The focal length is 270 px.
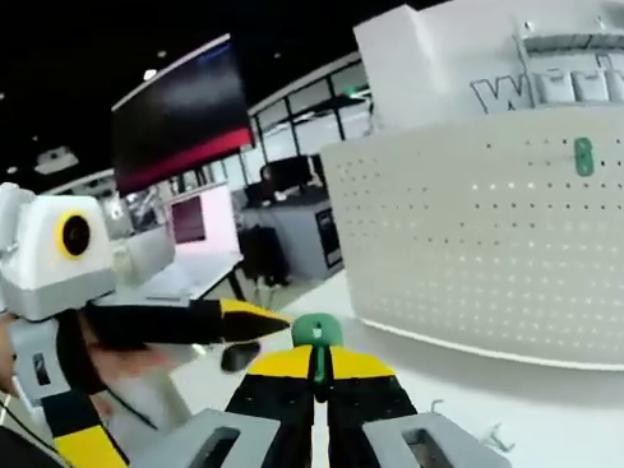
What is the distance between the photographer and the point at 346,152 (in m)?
0.432

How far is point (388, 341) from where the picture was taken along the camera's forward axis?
47.4cm

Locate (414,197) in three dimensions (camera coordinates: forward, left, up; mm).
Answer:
(371, -148, 53)

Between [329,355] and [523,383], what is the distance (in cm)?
38.4

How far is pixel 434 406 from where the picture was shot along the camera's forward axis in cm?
30.0

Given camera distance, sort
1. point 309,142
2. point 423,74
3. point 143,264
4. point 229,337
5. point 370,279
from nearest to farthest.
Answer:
point 229,337 → point 370,279 → point 423,74 → point 143,264 → point 309,142

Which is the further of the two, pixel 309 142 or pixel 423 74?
pixel 309 142

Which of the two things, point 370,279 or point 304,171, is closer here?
point 370,279

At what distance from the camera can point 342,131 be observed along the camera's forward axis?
12.991ft

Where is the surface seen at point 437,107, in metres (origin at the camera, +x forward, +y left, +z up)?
(2.190, -1.195, 1.202)

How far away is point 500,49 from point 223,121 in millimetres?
2641

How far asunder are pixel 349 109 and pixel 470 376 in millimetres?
4008

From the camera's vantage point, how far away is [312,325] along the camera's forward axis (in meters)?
0.127

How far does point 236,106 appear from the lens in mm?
611

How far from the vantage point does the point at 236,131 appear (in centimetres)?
63.4

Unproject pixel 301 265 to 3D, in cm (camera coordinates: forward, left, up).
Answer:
(274.5, 10.4, -32.5)

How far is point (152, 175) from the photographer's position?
740 millimetres

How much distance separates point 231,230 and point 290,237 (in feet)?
6.200

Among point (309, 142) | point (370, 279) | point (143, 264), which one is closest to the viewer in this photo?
point (370, 279)

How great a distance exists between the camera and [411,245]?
1.324ft

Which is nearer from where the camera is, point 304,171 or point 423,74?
point 423,74

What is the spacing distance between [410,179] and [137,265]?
4259mm

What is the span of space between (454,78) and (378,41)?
35.68 inches
